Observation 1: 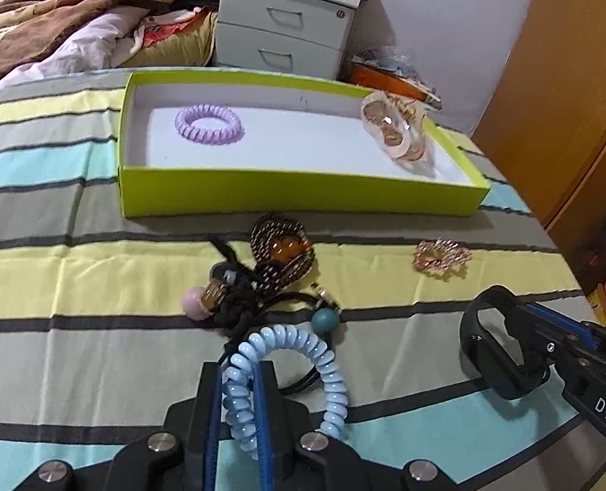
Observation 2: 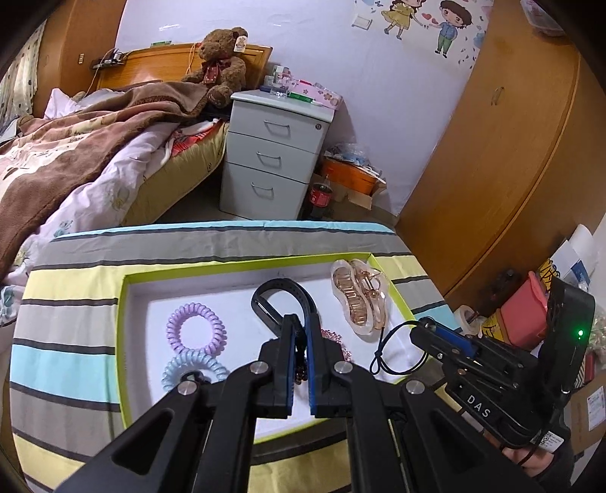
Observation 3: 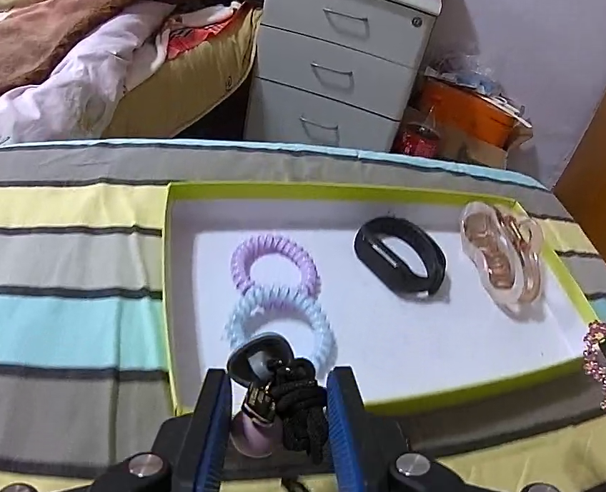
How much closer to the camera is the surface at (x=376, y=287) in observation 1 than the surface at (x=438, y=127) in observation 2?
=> 80 centimeters
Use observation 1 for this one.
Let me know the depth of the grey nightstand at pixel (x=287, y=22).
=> around 88 centimeters
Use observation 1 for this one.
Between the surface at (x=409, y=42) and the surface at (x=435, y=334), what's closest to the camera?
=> the surface at (x=435, y=334)
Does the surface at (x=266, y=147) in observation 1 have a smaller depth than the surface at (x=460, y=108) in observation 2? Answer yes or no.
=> yes
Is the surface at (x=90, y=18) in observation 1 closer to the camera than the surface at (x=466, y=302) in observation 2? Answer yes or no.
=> yes
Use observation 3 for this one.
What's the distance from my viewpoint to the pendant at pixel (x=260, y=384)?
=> around 12 centimeters
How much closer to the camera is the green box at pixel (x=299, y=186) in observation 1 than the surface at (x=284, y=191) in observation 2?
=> 77 centimeters
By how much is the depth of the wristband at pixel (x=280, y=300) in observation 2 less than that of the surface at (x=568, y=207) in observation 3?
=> 100 centimeters
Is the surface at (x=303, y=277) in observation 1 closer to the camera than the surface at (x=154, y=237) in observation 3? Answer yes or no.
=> yes
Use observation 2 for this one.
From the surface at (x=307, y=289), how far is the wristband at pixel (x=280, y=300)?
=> around 4 centimeters
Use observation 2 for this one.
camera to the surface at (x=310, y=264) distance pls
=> around 25 centimeters
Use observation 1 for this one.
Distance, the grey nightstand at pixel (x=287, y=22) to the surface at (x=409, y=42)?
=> around 61 centimeters
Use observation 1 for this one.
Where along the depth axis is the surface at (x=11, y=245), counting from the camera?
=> around 15 centimeters
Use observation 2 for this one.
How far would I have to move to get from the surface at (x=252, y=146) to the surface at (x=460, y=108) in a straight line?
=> around 108 centimeters
